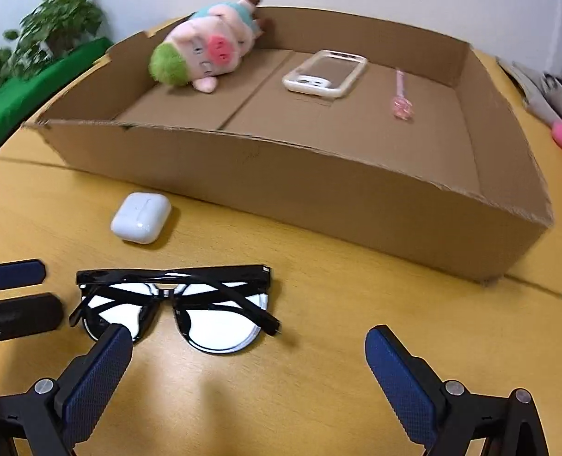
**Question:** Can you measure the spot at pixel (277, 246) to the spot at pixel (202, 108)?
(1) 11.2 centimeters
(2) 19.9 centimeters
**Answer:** 2

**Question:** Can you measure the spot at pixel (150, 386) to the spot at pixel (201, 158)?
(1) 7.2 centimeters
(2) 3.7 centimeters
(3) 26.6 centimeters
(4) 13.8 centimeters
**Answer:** 4

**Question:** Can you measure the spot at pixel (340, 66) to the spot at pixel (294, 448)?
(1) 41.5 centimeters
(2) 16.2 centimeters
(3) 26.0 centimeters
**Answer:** 1

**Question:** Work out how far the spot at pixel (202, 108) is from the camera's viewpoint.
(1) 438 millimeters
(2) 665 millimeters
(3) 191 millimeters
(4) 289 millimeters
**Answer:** 4

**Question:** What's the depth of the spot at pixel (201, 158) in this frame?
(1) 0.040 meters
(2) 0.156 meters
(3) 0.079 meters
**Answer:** 2

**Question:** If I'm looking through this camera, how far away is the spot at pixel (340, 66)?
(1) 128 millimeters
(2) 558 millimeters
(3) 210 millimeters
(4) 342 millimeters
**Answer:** 4

